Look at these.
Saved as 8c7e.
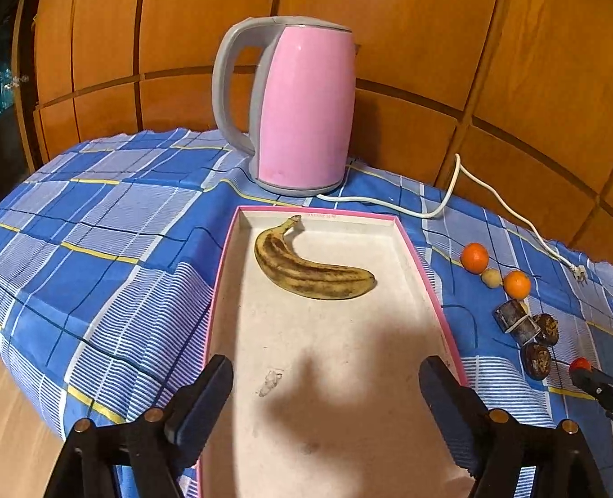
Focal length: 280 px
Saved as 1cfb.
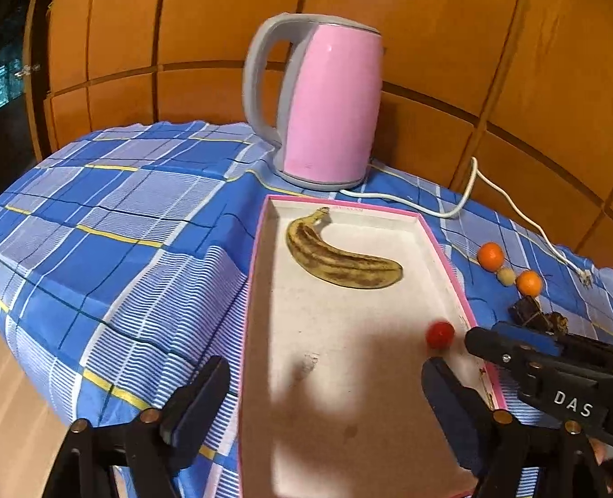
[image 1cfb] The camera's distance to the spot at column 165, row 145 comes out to 479 mm.
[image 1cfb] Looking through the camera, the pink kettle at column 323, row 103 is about 306 mm away.
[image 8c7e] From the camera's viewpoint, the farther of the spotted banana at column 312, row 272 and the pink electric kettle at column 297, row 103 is the pink electric kettle.
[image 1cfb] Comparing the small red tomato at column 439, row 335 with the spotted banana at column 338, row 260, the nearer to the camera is the small red tomato.
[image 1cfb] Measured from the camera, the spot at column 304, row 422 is 154 mm away.
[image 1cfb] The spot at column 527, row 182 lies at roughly 421 mm from the camera.
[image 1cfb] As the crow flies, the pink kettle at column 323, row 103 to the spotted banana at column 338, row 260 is 201 mm.
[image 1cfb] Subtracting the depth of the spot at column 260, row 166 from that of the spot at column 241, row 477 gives -289 mm.
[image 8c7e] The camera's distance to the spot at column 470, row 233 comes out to 381 mm.
